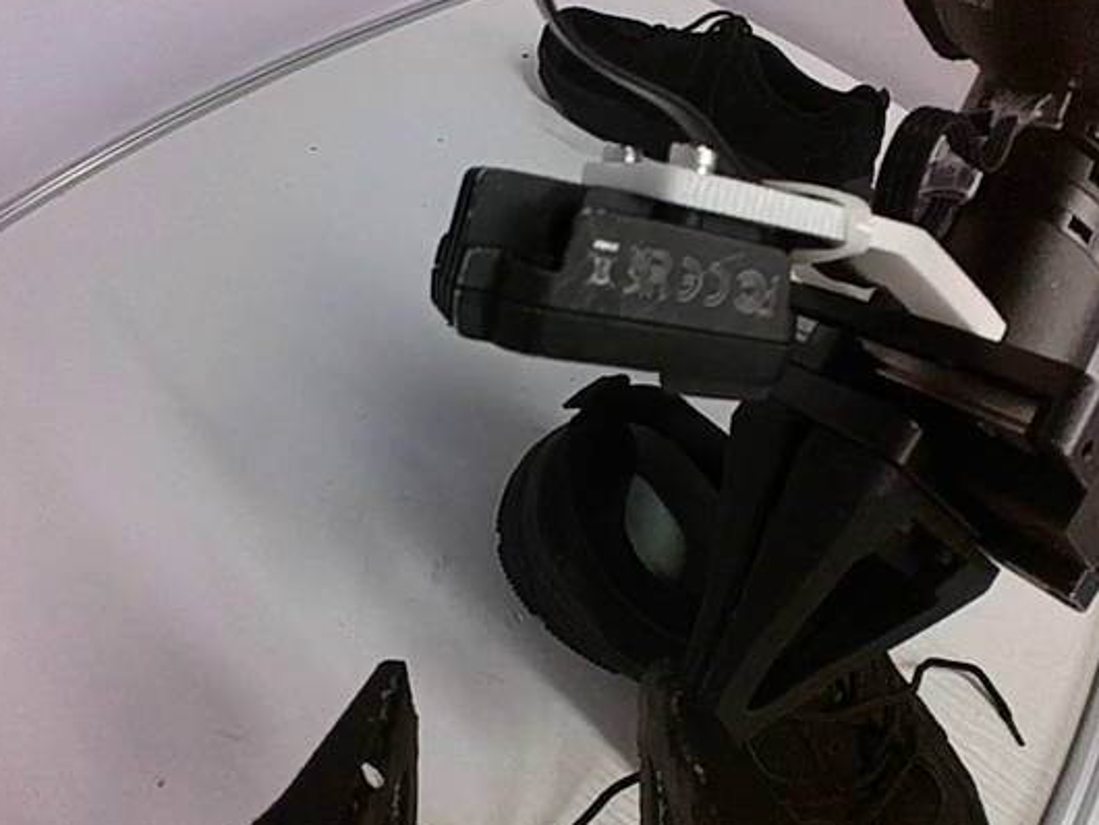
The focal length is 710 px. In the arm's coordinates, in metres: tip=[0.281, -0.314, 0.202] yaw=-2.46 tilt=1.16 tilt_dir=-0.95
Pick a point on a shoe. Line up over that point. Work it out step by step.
Shoe: pixel (795, 131)
Spot straight below the gripper: (475, 776)
Offset right in the image ≈ 0.175 m
Offset up in the image ≈ 0.336 m
Image right, in the arm's axes = (cos(yaw), sin(yaw)) = (cos(-2.46), sin(-2.46)) = (-0.777, -0.630)
Image up, in the arm's axes = (-sin(yaw), cos(yaw)) = (0.630, -0.777)
Move = offset right × image right + offset up × image up = 0.175 × (-0.777, -0.630) + 0.336 × (0.630, -0.777) = (0.076, -0.371) m
New position = tip + move = (0.281, -0.314) + (0.076, -0.371) = (0.357, -0.685) m
Distance to move = √(0.076² + (-0.371)²) = 0.379 m
Lined up before moving (within 0.02 m)? 0.379 ≥ 0.02, so no
